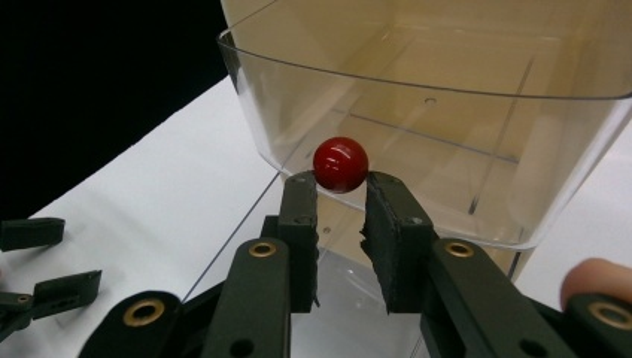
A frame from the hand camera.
Q: In this picture, how far from the camera is the surface at <547, 258>?
A: Roughly 205 millimeters.
Q: Camera-to-surface at <419, 236> range?
A: Roughly 73 millimeters.
Q: Identify the one closer to the camera: the surface at <412, 337> or the surface at <109, 228>.
A: The surface at <412, 337>.
Q: Between the surface at <298, 266> and the surface at <629, 242>, which is further from where the shot was taken?
A: The surface at <629, 242>.
Q: Say the depth of the surface at <272, 190>.
A: Roughly 288 millimeters.
